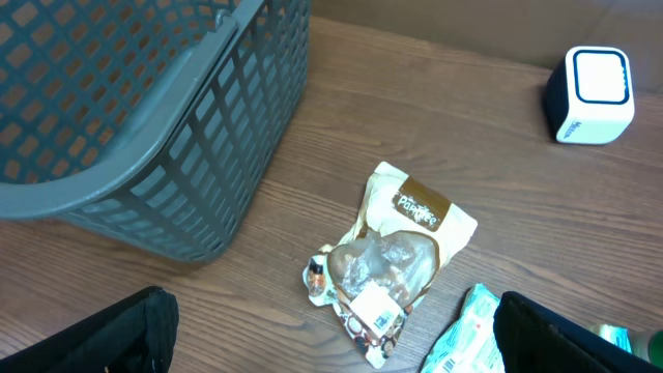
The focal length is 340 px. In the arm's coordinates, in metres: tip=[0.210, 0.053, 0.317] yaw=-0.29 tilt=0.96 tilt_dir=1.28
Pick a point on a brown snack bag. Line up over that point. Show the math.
Brown snack bag: at (369, 275)
Where the gripper would land: (328, 356)
Error right in the picture: about 0.046 m
Error up in the picture: about 0.085 m
Picture right, in the arm's axes = (cos(yaw), sin(yaw)) = (cos(-0.29), sin(-0.29)) = (0.958, -0.286)
Picture up, in the arm's axes = (-sin(yaw), cos(yaw)) = (0.286, 0.958)
Move = error right * picture right + error up * picture up = 0.046 * (0.958, -0.286) + 0.085 * (0.286, 0.958) = (0.068, 0.068) m
Target = tip + move = (0.210, 0.053) + (0.068, 0.068) = (0.278, 0.121) m
Distance to move = sqrt(0.068^2 + 0.068^2) = 0.096 m
Lined up to begin with (within 0.02 m)? 0.096 >= 0.02, so no
